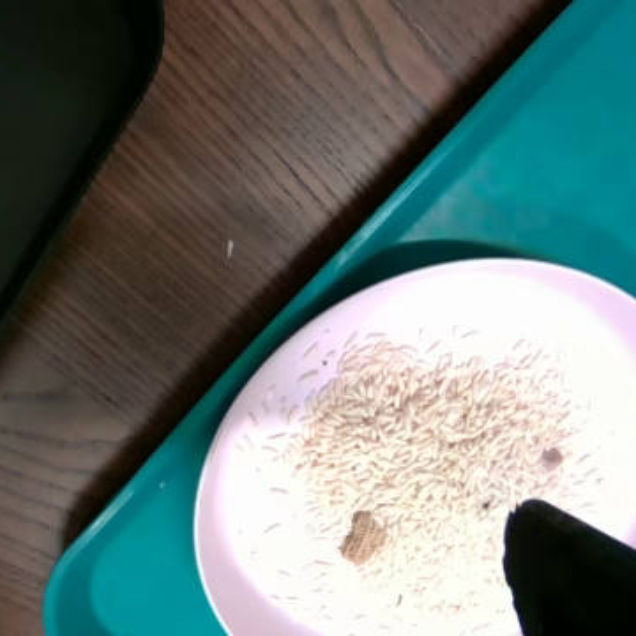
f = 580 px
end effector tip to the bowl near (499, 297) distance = 0.134 metres
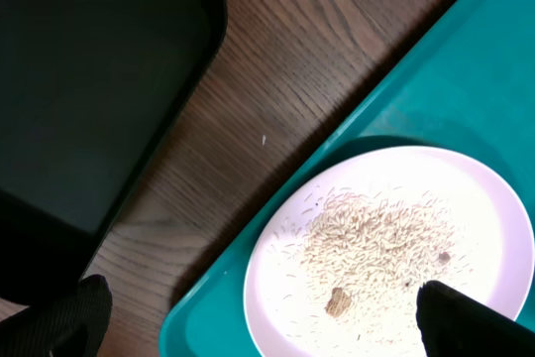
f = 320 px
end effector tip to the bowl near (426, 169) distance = 0.145 metres
